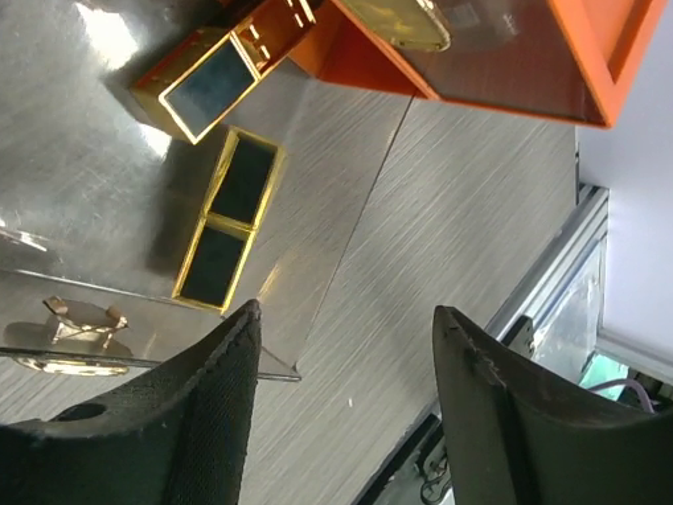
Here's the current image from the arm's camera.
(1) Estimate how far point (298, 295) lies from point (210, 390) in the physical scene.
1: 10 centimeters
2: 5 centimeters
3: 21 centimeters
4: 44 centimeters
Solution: 3
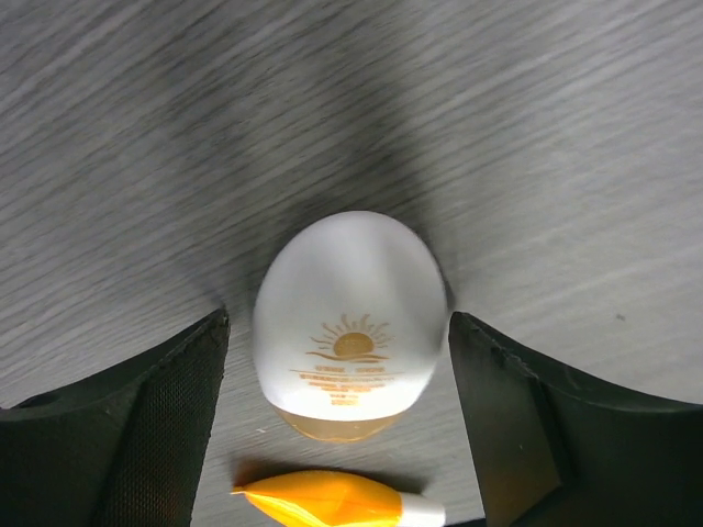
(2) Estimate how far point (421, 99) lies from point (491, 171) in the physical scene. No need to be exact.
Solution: 3 centimeters.
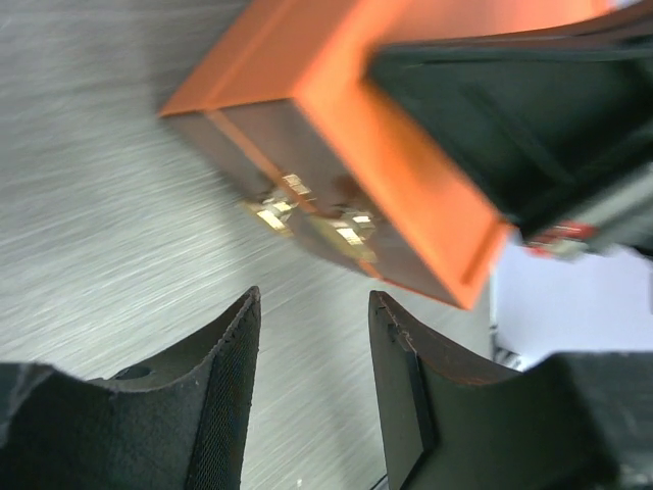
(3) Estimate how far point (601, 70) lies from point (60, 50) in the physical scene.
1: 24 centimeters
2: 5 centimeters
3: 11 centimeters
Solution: 1
